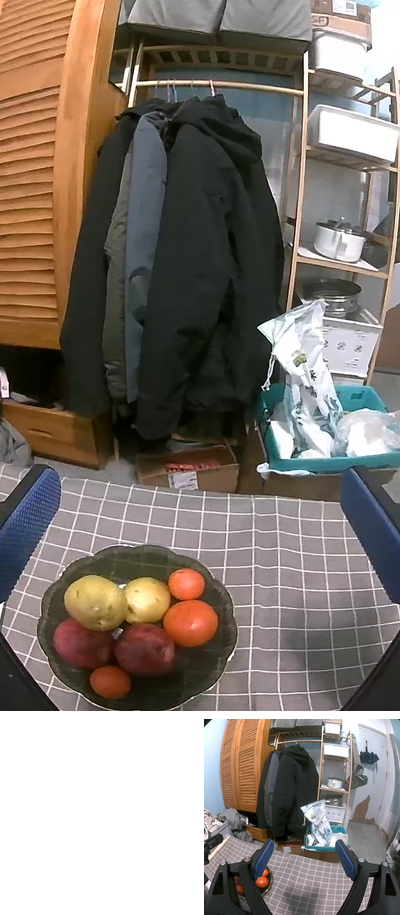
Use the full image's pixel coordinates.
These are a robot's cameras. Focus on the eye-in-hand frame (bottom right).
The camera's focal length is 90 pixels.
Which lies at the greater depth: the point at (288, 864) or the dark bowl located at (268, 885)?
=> The point at (288, 864).
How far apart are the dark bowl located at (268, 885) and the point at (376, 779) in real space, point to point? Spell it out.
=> Two hundred one centimetres.
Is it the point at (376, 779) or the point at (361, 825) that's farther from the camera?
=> The point at (361, 825).
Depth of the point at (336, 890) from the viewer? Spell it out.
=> Thirty-three centimetres.
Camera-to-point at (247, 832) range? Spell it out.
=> One hundred two centimetres.
